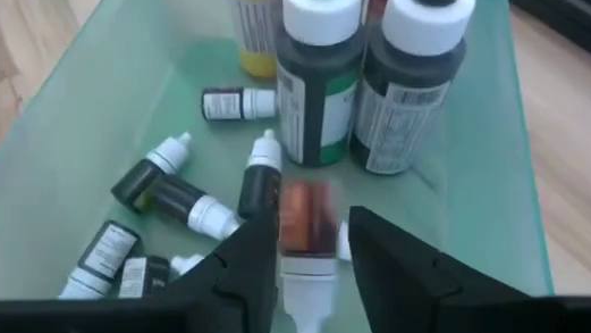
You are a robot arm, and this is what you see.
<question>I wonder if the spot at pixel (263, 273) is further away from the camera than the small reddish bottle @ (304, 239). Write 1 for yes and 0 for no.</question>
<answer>0</answer>
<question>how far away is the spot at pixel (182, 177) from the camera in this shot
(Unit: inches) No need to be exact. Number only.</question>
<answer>8</answer>
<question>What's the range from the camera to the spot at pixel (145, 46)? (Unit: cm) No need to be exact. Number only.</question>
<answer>20</answer>
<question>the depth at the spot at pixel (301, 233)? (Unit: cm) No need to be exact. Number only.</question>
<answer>11</answer>
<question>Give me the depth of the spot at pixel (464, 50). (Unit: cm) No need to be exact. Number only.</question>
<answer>13</answer>
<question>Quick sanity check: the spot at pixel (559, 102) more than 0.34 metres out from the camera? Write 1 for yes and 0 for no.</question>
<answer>0</answer>
